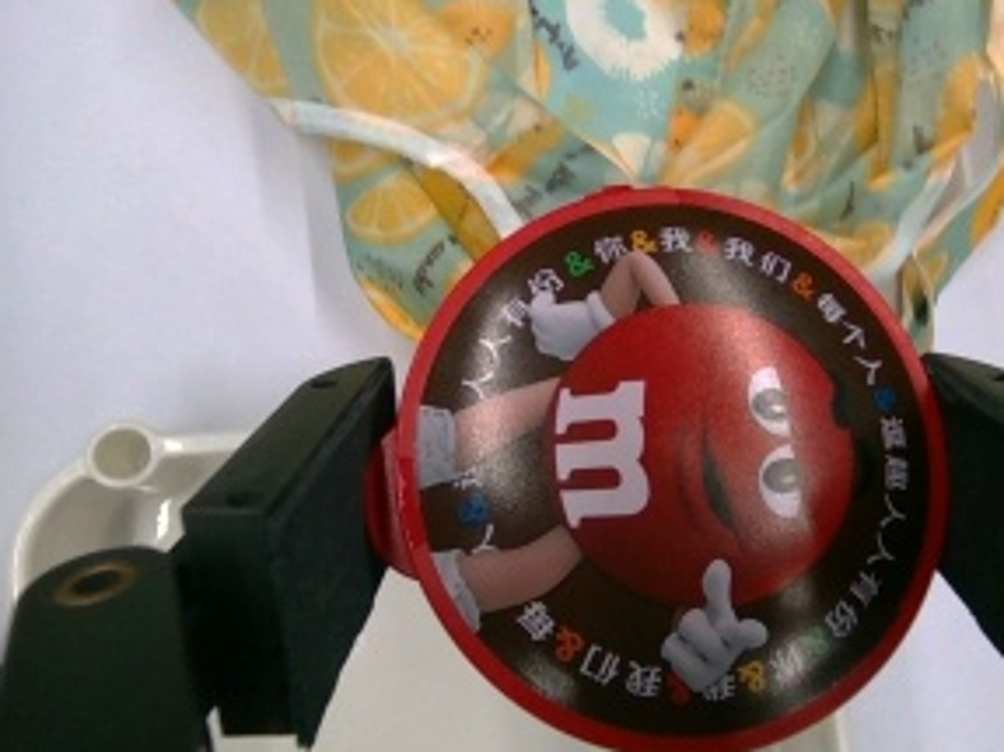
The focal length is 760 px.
I need to know which is nearer the camera, the red candy tin or the citrus-print bag.
The red candy tin
Would you mind estimating how wide the red candy tin is?
About 0.062 m
